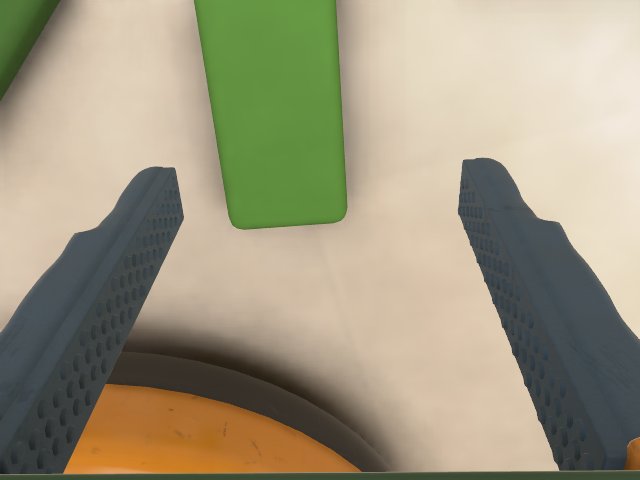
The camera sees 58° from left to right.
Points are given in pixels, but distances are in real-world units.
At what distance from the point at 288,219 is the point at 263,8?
105 millimetres

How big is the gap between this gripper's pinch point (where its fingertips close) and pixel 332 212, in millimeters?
140

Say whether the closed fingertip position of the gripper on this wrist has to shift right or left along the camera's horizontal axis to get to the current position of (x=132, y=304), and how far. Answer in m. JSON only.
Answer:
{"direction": "left", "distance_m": 0.041}

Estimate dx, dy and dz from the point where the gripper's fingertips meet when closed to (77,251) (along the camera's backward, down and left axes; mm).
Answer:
(43, 17, 52)

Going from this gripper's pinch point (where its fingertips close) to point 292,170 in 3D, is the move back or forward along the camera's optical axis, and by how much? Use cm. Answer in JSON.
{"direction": "forward", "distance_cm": 12.9}

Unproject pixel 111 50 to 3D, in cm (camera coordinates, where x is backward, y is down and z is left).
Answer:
(-29.9, -9.7, 10.7)

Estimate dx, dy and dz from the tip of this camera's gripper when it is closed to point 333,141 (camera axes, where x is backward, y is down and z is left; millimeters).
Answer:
(-123, -35, -7)

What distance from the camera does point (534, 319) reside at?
0.339ft

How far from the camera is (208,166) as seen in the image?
0.329m

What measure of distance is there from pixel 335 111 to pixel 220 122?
0.057m

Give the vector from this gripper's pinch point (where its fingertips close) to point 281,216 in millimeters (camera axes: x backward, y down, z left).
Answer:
(-141, 2, 20)

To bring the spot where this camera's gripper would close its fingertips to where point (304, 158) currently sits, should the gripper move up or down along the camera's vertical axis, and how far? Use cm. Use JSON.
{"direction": "up", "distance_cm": 2.7}

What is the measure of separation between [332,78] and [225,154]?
0.065 m

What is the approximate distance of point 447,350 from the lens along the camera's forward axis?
39.2 cm

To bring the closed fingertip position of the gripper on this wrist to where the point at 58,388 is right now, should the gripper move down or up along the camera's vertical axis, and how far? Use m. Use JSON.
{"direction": "down", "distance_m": 0.039}

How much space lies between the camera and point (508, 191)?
5.60 inches

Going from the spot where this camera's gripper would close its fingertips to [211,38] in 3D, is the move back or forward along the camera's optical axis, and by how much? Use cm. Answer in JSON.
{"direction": "forward", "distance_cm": 9.9}

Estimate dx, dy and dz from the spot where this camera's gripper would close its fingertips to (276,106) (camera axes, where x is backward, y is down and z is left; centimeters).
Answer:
(-11.4, -5.0, 2.1)

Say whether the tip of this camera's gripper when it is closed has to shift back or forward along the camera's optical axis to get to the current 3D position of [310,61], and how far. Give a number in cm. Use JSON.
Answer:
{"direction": "forward", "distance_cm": 10.4}

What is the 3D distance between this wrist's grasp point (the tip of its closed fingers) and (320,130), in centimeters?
12.6
